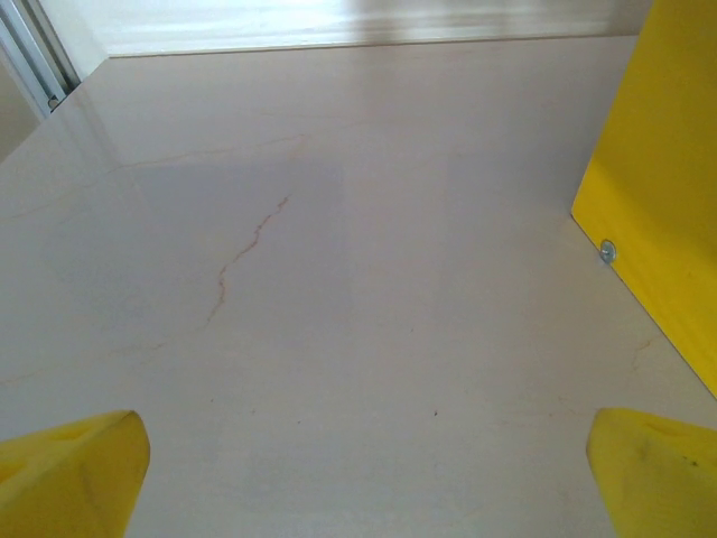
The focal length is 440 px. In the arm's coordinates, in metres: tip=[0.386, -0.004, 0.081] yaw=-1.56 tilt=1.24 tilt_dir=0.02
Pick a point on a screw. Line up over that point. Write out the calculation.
Screw: at (605, 252)
Spot straight below the gripper: (372, 525)
Gap right in the image: about 0.114 m
Gap up in the image: about 0.114 m
Image right, in the arm's axes = (cos(yaw), sin(yaw)) = (cos(-1.56), sin(-1.56)) = (0.011, -1.000)
Image up, in the arm's axes = (-sin(yaw), cos(yaw)) = (1.000, 0.011)
Move = gap right * image right + gap up * image up = 0.114 * (0.011, -1.000) + 0.114 * (1.000, 0.011) = (0.115, -0.113) m
Target = tip + move = (0.386, -0.004) + (0.115, -0.113) = (0.501, -0.117) m
Distance to move = sqrt(0.115^2 + (-0.113)^2) = 0.161 m
Lined up before the move (within 0.02 m)? 0.161 >= 0.02, so no
